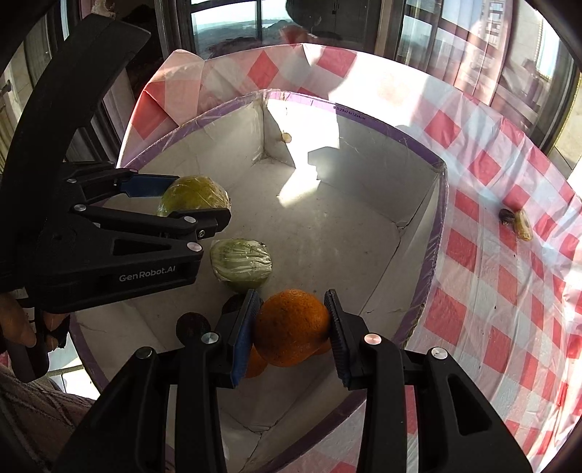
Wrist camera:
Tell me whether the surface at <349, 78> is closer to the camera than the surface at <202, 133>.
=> nope
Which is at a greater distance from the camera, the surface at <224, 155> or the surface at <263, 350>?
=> surface at <224, 155>
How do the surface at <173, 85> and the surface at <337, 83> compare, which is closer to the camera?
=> surface at <173, 85>
